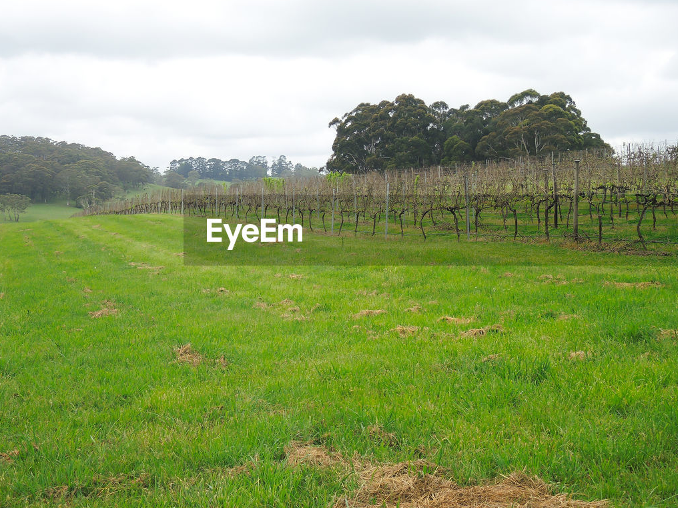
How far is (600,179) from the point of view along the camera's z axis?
27134mm

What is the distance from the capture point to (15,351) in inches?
226

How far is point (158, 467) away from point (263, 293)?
20.5 ft

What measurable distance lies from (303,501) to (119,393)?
255 centimetres

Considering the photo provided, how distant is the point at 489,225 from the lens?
23.6 metres

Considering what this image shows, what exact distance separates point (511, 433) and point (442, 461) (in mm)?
676

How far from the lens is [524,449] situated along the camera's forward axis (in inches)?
127

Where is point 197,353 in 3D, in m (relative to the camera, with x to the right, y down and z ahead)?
(-1.72, 1.19, 5.63)

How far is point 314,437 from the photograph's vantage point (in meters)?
3.55

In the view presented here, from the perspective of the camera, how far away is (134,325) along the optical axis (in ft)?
22.9

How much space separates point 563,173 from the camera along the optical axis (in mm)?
27164

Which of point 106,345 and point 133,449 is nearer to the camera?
point 133,449

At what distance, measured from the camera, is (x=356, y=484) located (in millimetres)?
2894

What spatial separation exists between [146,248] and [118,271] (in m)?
5.75

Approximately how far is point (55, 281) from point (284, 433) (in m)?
9.72

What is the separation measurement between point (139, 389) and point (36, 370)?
4.92 feet

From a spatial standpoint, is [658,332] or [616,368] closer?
[616,368]

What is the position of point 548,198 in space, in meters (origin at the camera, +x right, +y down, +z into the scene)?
(7.68, -2.08, 17.58)

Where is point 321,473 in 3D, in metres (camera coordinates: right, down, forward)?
(-0.11, 1.38, 3.03)

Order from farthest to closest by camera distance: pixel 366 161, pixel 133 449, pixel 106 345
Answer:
pixel 366 161 → pixel 106 345 → pixel 133 449

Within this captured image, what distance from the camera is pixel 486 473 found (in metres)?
3.03

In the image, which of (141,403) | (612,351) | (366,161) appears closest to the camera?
(141,403)
